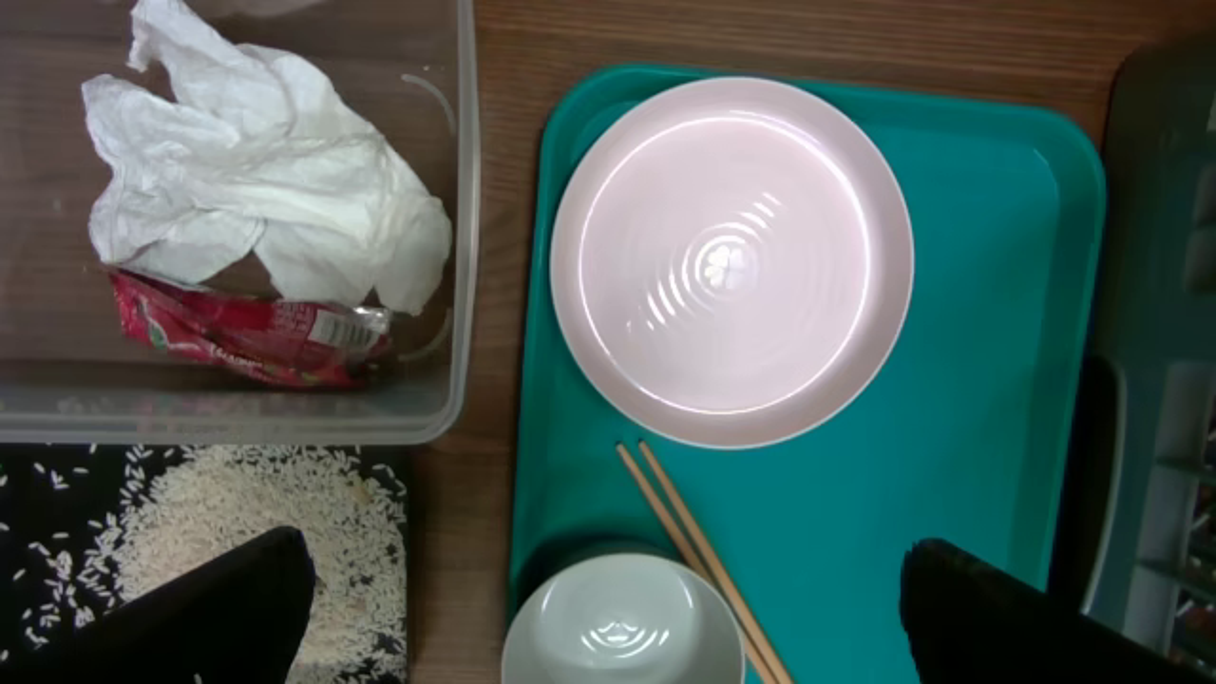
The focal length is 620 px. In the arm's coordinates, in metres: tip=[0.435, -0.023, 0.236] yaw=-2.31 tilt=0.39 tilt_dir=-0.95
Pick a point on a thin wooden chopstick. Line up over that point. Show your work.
Thin wooden chopstick: pixel (627, 456)
Where the gripper would land: (570, 372)
Error right in the picture ≈ 0.032 m
Error up in the picture ≈ -0.045 m
Picture right, in the arm's axes = (cos(yaw), sin(yaw)) = (cos(-2.31), sin(-2.31)) = (-0.674, -0.739)
Picture up, in the arm's axes = (-sin(yaw), cos(yaw)) = (0.739, -0.674)
Move = error right × picture right + error up × picture up = 0.032 × (-0.674, -0.739) + (-0.045) × (0.739, -0.674) = (-0.055, 0.007) m
Goal = tip + move = (0.435, -0.023) + (-0.055, 0.007) = (0.380, -0.016) m
Length of the move = √((-0.055)² + 0.007²) = 0.055 m
Already lined up (within 0.02 m)? 0.055 ≥ 0.02, so no
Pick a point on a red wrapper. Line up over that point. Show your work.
Red wrapper: pixel (289, 342)
Where the gripper would land: (570, 372)
Error right in the picture ≈ -0.138 m
Error up in the picture ≈ 0.016 m
Picture right, in the arm's axes = (cos(yaw), sin(yaw)) = (cos(-2.31), sin(-2.31)) = (-0.674, -0.739)
Picture up, in the arm's axes = (-sin(yaw), cos(yaw)) = (0.739, -0.674)
Move = error right × picture right + error up × picture up = -0.138 × (-0.674, -0.739) + 0.016 × (0.739, -0.674) = (0.105, 0.091) m
Goal = tip + move = (0.435, -0.023) + (0.105, 0.091) = (0.540, 0.068) m
Length of the move = √(0.105² + 0.091²) = 0.139 m
Already lined up (within 0.02 m)? 0.139 ≥ 0.02, so no
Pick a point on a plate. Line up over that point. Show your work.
Plate: pixel (732, 255)
Where the gripper would land: (570, 372)
Error right in the picture ≈ 0.086 m
Error up in the picture ≈ 0.063 m
Picture right, in the arm's axes = (cos(yaw), sin(yaw)) = (cos(-2.31), sin(-2.31)) = (-0.674, -0.739)
Picture up, in the arm's axes = (-sin(yaw), cos(yaw)) = (0.739, -0.674)
Move = error right × picture right + error up × picture up = 0.086 × (-0.674, -0.739) + 0.063 × (0.739, -0.674) = (-0.011, -0.106) m
Goal = tip + move = (0.435, -0.023) + (-0.011, -0.106) = (0.424, -0.129) m
Length of the move = √((-0.011)² + (-0.106)²) = 0.107 m
Already lined up (within 0.02 m)? 0.107 ≥ 0.02, so no
